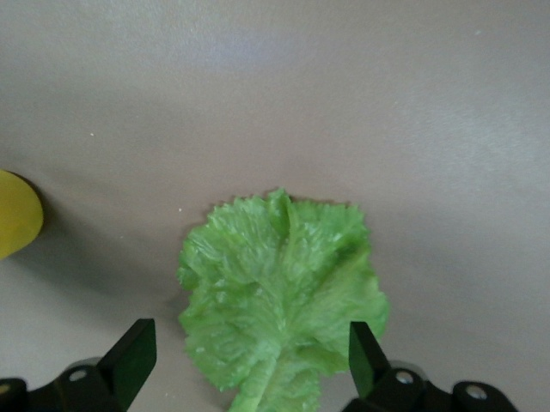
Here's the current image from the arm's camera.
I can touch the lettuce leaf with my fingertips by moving 1.3 cm right, 0.9 cm up and 2.5 cm forward.
